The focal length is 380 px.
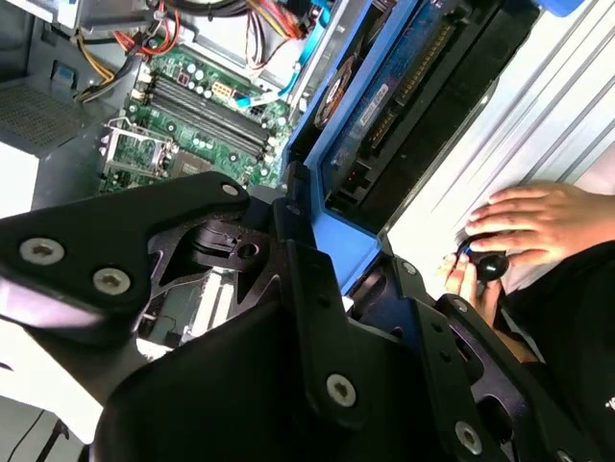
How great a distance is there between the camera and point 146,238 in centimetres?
7.9

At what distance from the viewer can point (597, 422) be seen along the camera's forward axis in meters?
0.595

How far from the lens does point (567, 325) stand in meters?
0.710

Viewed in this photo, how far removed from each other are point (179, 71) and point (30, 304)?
0.382m

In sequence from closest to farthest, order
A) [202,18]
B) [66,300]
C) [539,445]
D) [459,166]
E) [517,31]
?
[66,300] < [539,445] < [517,31] < [202,18] < [459,166]

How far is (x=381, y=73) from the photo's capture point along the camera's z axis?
0.139 meters

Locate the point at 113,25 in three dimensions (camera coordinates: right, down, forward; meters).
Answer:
(-0.146, -0.154, 0.285)

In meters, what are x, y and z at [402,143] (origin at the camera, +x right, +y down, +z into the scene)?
(0.033, -0.029, 0.131)

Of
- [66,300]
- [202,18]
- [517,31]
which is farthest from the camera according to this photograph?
[202,18]

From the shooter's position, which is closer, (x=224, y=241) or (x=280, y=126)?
(x=224, y=241)

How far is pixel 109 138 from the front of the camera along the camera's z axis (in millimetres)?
399

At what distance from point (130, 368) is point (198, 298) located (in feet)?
1.372

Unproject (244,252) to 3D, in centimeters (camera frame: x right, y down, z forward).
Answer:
(-1.8, 0.7, 11.1)

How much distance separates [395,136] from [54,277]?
10.8 centimetres

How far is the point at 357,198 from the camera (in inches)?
5.56

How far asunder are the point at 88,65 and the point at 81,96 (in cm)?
3.6

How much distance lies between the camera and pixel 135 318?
0.066 m

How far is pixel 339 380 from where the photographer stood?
0.067 metres

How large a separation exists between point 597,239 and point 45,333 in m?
0.572

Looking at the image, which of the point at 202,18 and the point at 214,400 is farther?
the point at 202,18

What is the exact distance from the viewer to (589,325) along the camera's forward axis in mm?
658

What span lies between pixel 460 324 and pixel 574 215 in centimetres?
43.9

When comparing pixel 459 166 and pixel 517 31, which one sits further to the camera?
pixel 459 166
